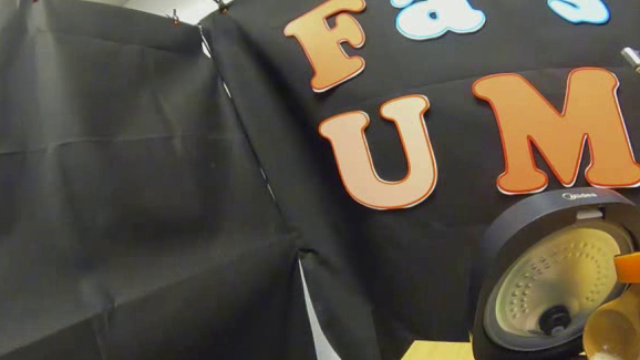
- How far away from the viewer does the point at 74,309 sit in cm? Round it. Spell it out.
- forty-seven centimetres
- How far away from the viewer does the point at 298,70 sit in cm? Round it. Spell it out.
- one hundred five centimetres
- How far away from the viewer does the point at 58,317 sit in cm? Round it. Spell it out.
- forty-three centimetres
- How far away from the viewer does the point at 150,253 sit in cm? Round it. Spell it out.
- sixty-seven centimetres
- How far away from the viewer does the point at 520,269 sit in cm? Round it. Spell it out.
- thirty-one centimetres
- How far away from the viewer does the point at 33,306 sit in cm? Round it. Spell it out.
- forty-one centimetres
